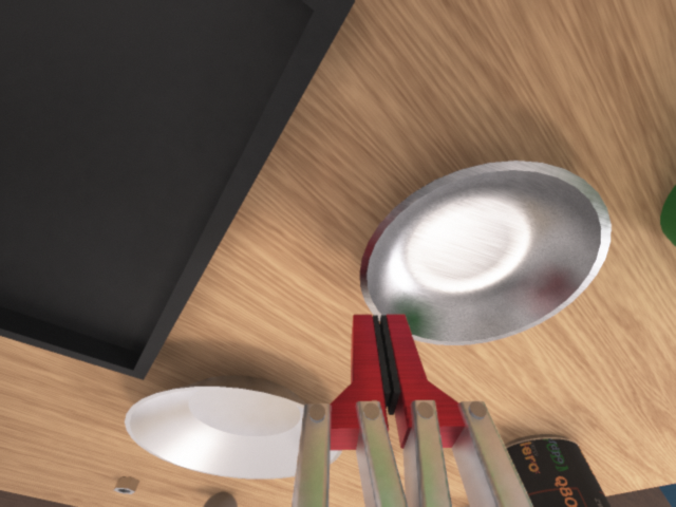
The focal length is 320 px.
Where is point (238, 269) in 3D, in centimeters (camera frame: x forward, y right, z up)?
(15.5, -4.9, -0.8)

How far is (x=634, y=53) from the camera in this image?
9.7cm

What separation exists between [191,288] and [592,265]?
165mm

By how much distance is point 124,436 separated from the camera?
27.7cm

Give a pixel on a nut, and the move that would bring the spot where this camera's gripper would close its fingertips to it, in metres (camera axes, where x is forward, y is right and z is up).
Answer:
[126, 485], offset (0.210, -0.238, -0.215)

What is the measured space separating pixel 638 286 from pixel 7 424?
0.46 meters

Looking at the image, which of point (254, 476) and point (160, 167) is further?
point (254, 476)

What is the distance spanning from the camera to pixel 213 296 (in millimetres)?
166

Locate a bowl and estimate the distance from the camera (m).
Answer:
(486,251), 0.140 m

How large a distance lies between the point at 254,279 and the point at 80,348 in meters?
0.11

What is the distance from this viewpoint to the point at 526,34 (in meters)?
0.10

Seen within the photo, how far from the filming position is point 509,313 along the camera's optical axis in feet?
0.49

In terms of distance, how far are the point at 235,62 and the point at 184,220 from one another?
0.07 m

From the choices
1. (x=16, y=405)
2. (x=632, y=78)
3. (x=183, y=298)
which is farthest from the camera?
(x=16, y=405)

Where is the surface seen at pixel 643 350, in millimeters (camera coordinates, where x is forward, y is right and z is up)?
(188, 180, -57)

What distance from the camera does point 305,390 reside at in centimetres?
22.3

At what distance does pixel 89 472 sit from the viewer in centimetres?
33.5

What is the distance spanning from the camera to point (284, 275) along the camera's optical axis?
0.513 ft

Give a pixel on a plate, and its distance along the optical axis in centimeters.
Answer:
[223,427], 25.3 centimeters

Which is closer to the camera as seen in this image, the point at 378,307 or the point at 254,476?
the point at 378,307
